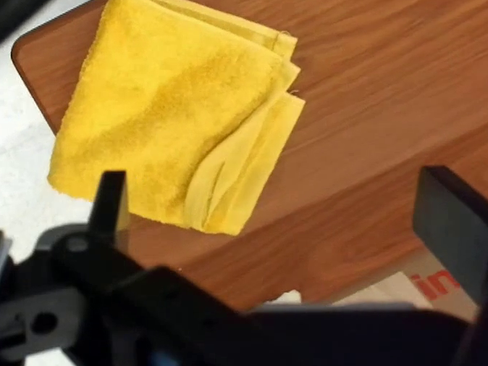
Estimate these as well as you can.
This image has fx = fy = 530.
For my lab report, what is the width of the yellow towel? about 0.166m
How far into the scene is the yellow towel, counting from the camera? about 0.405m
